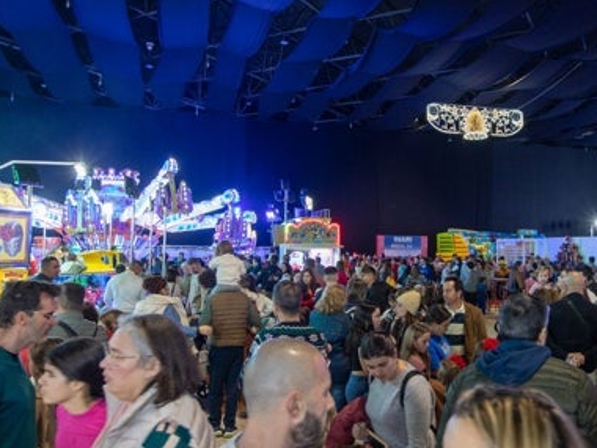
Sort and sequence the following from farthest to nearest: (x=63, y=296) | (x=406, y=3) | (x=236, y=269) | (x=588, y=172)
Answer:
1. (x=588, y=172)
2. (x=406, y=3)
3. (x=236, y=269)
4. (x=63, y=296)

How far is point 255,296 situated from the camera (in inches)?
305

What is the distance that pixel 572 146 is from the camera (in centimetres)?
2978

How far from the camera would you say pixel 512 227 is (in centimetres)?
2817

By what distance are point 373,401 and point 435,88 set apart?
60.7 ft

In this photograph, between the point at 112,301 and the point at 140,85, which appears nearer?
the point at 112,301

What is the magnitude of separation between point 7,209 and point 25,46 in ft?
32.4

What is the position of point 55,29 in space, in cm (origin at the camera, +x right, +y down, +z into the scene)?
(-479, -391, 1391)

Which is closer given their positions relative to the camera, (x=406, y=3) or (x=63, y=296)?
(x=63, y=296)

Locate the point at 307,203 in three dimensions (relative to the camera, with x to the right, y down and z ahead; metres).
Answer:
(0.35, -0.72, 23.16)

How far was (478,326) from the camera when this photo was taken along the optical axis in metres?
5.37

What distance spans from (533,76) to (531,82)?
0.48 meters

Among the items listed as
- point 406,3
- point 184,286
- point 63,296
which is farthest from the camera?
point 406,3

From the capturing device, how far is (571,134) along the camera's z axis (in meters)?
27.0

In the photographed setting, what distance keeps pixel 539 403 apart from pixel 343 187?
2447 cm

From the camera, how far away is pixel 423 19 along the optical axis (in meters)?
13.4

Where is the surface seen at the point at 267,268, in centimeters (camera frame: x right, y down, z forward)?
(-51, 77, 1201)

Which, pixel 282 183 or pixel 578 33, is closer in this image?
pixel 578 33

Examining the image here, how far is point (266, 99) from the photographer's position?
2102cm

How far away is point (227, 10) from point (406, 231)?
42.1ft

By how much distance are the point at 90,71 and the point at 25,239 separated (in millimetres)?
13212

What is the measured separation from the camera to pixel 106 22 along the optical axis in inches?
522

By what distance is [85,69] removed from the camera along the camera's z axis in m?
16.9
